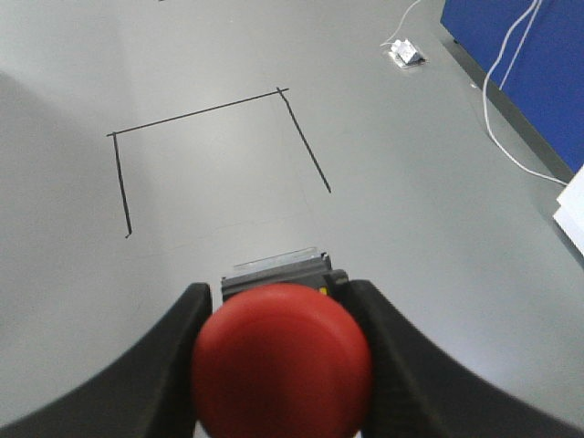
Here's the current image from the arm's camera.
Tell me how far into the scene the grey floor at (411,229) sits, measured from the camera.
(1) 253 centimetres
(2) 134 centimetres
-> 2
Which object has the greater depth, the spot at (190,109) or the spot at (200,383)?
(1) the spot at (190,109)
(2) the spot at (200,383)
-> 1
Give me the depth of the red-capped switch at (280,357).
(1) 10 centimetres
(2) 5 centimetres
(3) 2 centimetres
(4) 1 centimetre
-> 1
Distance of the spot at (342,78) from the lens?
(1) 352 centimetres
(2) 722 centimetres
(3) 172 centimetres
-> 3
